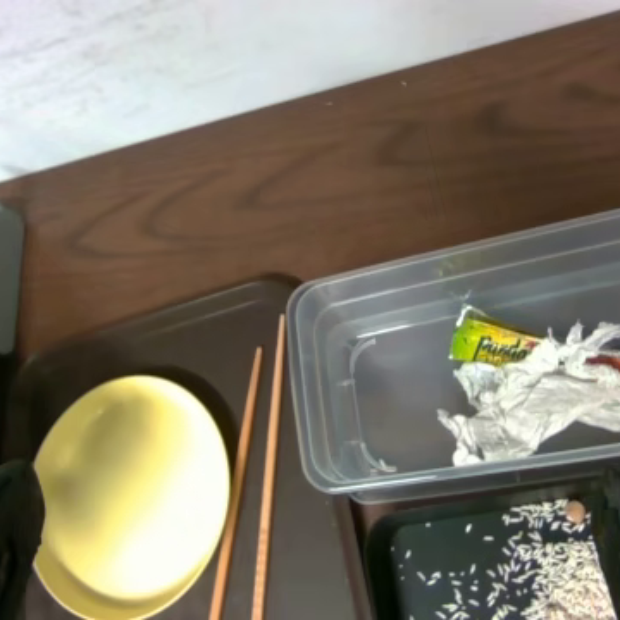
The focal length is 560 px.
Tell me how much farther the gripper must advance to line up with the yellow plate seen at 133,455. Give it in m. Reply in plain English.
Measured along the approach axis, the fingertips are short of the yellow plate by 0.300 m.
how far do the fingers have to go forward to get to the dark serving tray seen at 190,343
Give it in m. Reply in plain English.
In the pointing direction, the distance still to close between the jaws and the dark serving tray seen at 190,343 is 0.360 m.
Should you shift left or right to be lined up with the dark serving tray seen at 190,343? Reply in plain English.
To bring the tool in line with the dark serving tray seen at 190,343, nudge it left.
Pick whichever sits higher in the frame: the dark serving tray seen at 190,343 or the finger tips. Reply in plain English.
The dark serving tray seen at 190,343 is higher in the frame.
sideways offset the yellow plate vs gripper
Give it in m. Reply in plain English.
With respect to the gripper tips, the lateral displacement of the yellow plate is 0.150 m left.
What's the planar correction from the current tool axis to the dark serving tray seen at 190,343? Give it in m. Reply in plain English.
To center the dark serving tray seen at 190,343 on the tool axis, the gripper moves 0.108 m left and 0.161 m down.
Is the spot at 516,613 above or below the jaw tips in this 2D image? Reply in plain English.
In the 2D image, the spot at 516,613 is below the jaw tips.
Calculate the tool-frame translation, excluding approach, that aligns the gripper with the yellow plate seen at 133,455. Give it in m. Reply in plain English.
Aligning the claw with the yellow plate seen at 133,455 in the tool frame takes 0.150 m left and 0.235 m down.
